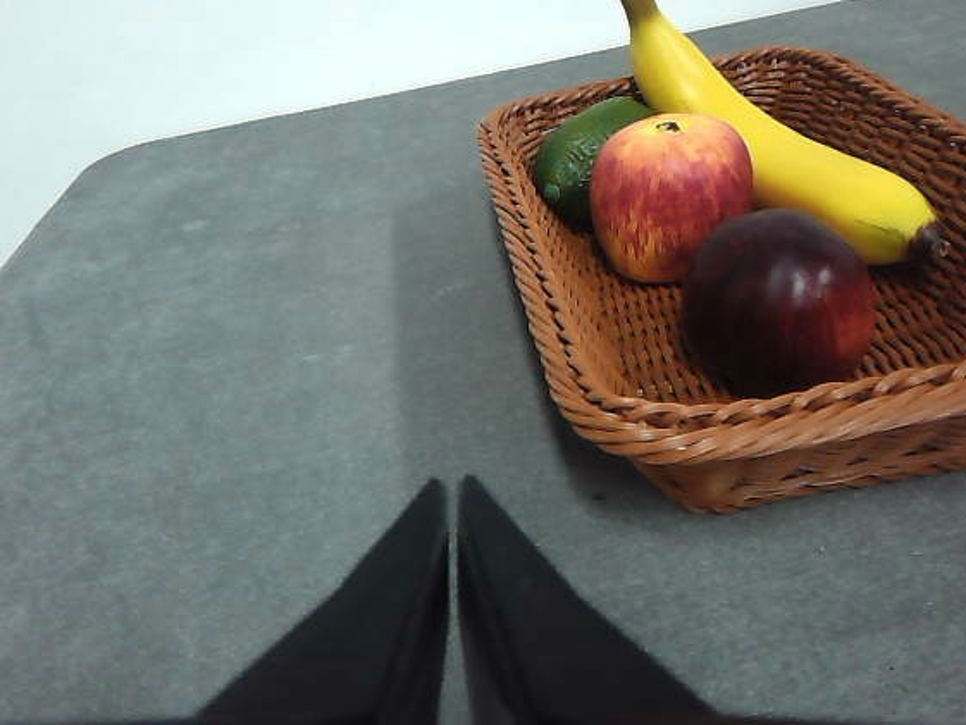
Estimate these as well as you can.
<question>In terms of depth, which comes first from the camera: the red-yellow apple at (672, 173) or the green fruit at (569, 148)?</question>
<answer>The red-yellow apple is nearer.</answer>
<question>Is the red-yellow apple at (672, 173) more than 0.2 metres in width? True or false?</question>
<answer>False.</answer>
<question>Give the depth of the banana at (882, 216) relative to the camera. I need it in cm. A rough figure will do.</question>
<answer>Roughly 31 centimetres from the viewpoint.</answer>
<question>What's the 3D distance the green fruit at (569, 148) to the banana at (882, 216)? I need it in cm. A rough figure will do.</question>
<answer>About 14 centimetres, straight-line.</answer>
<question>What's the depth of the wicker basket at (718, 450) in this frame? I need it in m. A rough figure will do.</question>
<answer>Maybe 0.20 metres.</answer>
